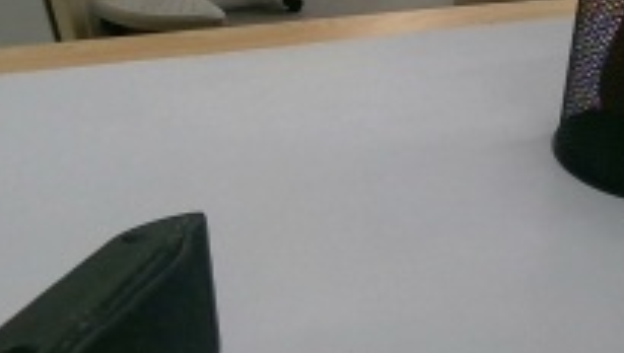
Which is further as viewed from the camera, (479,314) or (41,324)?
(479,314)

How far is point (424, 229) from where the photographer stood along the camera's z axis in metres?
0.269

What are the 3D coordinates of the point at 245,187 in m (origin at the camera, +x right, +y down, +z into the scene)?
(-0.028, 0.005, 0.303)

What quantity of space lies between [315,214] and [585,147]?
0.126 metres

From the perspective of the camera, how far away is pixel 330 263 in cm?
25.5

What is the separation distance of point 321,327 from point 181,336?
0.146 m

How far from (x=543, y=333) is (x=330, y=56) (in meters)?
0.252

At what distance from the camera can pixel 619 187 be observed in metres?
0.280

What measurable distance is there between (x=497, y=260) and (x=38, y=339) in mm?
208

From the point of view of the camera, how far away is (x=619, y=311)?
0.222 m

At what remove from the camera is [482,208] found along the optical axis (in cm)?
27.9

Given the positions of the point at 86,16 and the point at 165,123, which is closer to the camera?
the point at 165,123

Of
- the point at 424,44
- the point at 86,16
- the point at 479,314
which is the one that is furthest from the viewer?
the point at 86,16

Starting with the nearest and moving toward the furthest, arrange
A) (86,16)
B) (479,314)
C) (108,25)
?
(479,314)
(86,16)
(108,25)

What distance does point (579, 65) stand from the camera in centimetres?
27.9

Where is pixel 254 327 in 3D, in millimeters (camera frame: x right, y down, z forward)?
(-19, 51, 229)

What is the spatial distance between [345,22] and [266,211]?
0.920 ft

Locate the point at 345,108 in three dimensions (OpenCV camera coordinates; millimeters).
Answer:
(19, -37, 363)

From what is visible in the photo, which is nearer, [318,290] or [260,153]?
[318,290]

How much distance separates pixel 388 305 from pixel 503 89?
194 millimetres

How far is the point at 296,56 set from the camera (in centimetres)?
42.3

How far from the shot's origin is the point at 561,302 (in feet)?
0.747

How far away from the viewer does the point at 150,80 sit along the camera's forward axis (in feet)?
1.307
